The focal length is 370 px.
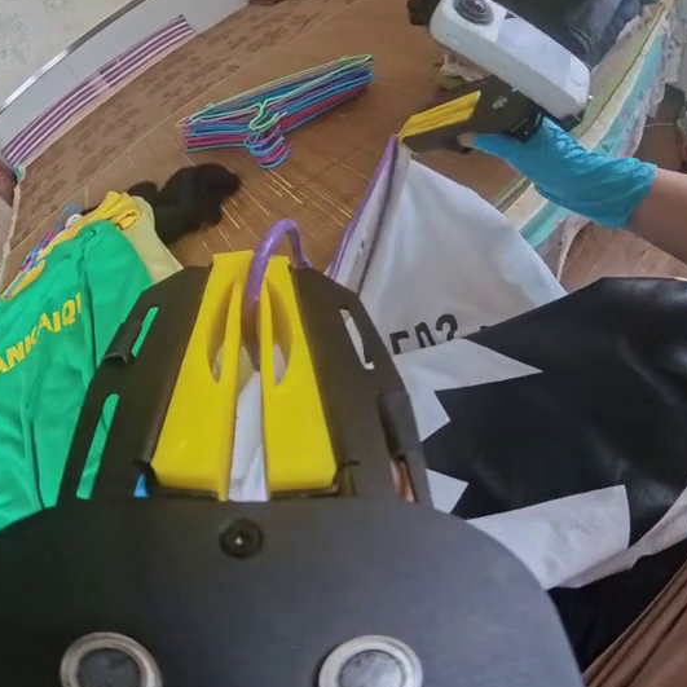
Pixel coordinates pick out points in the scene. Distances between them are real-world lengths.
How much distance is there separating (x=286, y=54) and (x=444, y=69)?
2.488ft

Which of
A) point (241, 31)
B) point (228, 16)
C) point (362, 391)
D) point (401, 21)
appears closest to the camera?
point (362, 391)

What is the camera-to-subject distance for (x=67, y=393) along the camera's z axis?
1.733 ft

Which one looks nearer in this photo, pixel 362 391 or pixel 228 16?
pixel 362 391

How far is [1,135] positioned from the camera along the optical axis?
133.8 cm

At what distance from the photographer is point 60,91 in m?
1.409

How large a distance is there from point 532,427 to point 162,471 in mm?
343

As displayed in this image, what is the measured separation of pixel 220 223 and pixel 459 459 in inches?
25.19

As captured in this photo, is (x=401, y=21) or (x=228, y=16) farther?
(x=228, y=16)

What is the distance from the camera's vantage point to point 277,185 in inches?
28.57

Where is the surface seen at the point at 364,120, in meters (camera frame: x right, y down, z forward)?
(0.070, -0.507, 0.751)

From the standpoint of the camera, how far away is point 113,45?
1.419 m

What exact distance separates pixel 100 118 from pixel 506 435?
7.471 ft

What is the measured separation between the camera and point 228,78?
1.124 m

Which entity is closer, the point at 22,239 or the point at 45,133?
the point at 22,239

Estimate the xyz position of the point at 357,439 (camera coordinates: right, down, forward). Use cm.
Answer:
(0.3, 1.9, 7.5)

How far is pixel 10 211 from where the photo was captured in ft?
4.501

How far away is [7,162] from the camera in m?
1.460

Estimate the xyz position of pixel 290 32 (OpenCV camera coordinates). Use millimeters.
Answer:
(-163, -1324, 1188)

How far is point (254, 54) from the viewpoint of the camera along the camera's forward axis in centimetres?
117.4

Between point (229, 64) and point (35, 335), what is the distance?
1.370 m

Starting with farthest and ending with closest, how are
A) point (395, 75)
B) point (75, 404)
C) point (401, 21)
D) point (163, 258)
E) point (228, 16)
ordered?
point (228, 16) > point (401, 21) > point (395, 75) > point (163, 258) > point (75, 404)

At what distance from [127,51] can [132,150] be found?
4.226ft
